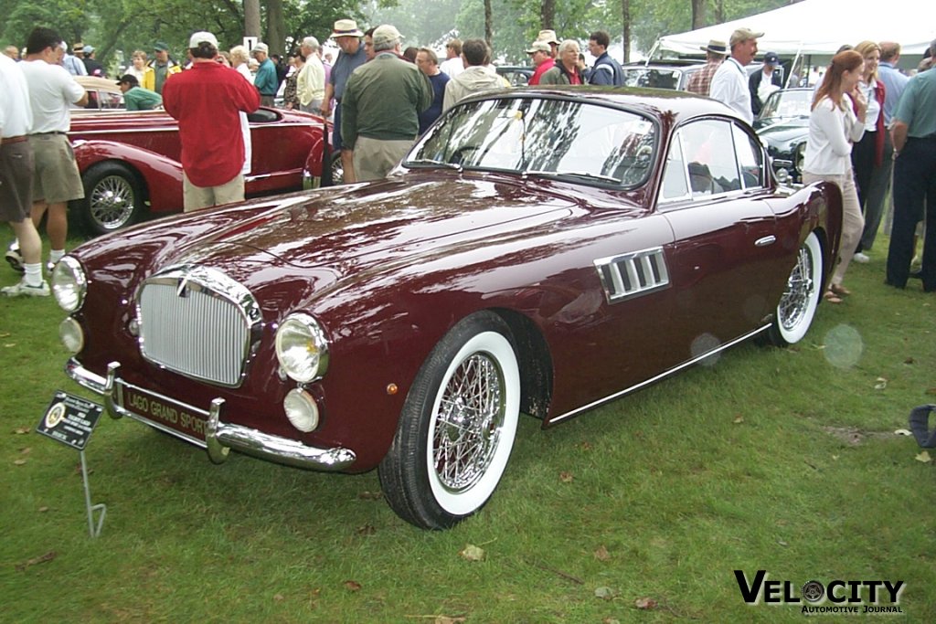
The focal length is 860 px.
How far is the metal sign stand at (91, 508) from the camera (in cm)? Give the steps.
Endpoints: (84, 451), (95, 538)
Actual span ~ 34.0 cm
Apparent span = sqrt((95 - 84)**2 + (538 - 451)**2) = 88 px
Distance from the camera = focal length * actual span / apparent span = 860 * 34.0 / 88 = 332.3 cm
